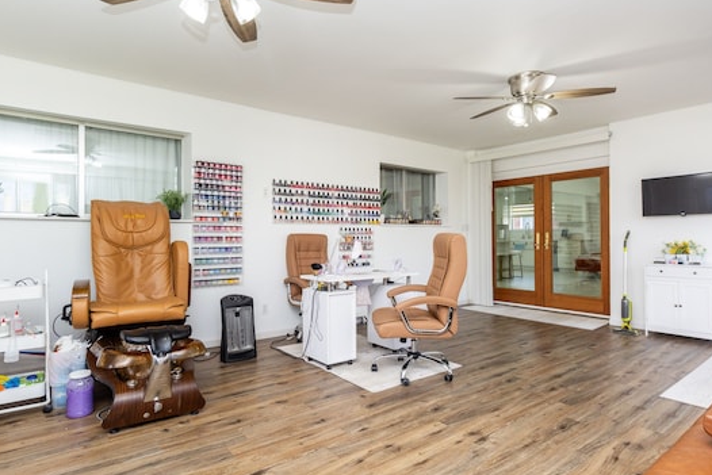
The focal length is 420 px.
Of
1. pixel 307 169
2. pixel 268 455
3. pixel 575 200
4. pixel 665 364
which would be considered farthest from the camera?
pixel 575 200

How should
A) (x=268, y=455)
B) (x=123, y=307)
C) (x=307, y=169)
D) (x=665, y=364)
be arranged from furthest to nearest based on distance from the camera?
(x=307, y=169)
(x=665, y=364)
(x=123, y=307)
(x=268, y=455)

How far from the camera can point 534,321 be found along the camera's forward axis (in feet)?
18.2

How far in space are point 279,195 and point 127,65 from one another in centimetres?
190

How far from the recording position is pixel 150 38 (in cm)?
299

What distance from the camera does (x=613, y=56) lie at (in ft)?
11.2

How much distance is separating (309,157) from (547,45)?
2733 mm

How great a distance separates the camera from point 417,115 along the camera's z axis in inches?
194

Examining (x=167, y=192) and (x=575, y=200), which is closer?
(x=167, y=192)

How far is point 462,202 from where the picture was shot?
6924 millimetres

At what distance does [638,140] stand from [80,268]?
615 cm

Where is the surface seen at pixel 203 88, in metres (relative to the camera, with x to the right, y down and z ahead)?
(-1.46, -1.42, 3.97)

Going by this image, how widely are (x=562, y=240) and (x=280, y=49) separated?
193 inches

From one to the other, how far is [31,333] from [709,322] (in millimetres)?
6007

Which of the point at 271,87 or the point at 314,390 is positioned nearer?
the point at 314,390

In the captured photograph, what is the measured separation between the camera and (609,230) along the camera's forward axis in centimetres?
557

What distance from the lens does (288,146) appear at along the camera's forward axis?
4.85 metres

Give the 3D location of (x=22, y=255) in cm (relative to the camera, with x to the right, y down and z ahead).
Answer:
(-272, 14, 328)

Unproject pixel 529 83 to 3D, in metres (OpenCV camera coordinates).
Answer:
(1.51, -1.34, 3.74)

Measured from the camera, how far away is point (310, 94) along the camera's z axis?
13.6 ft

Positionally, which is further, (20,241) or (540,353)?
(540,353)

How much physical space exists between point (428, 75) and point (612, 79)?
168cm

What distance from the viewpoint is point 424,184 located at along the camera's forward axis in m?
6.80
